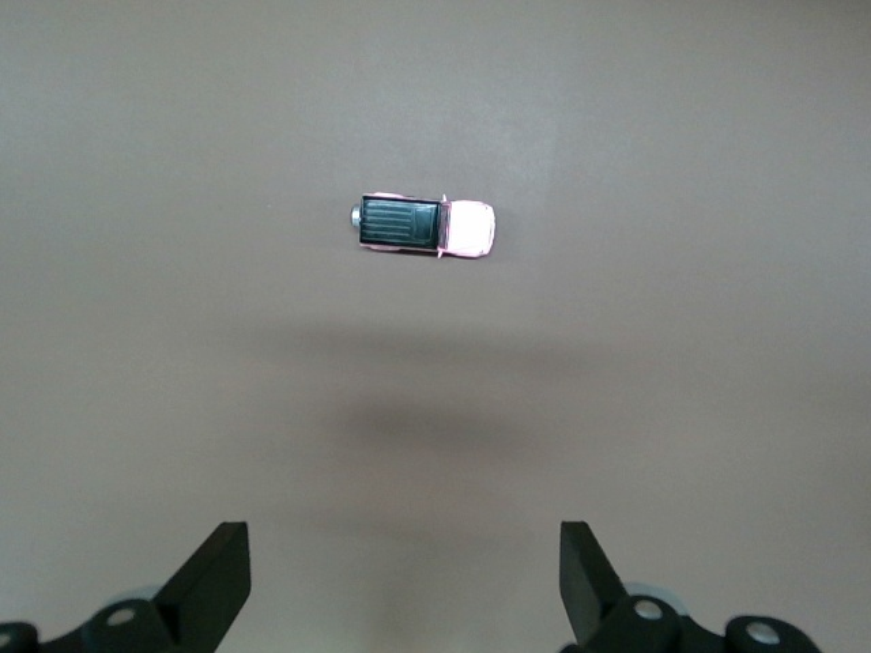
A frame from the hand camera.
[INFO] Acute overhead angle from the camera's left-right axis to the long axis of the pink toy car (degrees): 4
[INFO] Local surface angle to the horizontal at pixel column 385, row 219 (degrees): 1
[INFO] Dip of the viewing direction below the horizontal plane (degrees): 80
